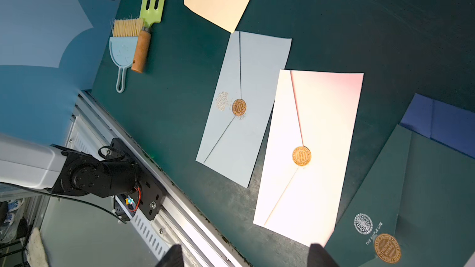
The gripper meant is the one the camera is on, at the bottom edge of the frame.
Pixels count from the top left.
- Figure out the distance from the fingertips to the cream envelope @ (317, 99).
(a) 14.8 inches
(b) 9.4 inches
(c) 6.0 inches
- (b) 9.4 inches
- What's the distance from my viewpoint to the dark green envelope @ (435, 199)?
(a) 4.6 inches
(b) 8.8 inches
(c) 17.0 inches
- (b) 8.8 inches
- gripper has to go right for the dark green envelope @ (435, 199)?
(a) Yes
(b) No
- (a) Yes
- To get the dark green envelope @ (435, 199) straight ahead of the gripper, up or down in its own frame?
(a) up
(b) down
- (b) down
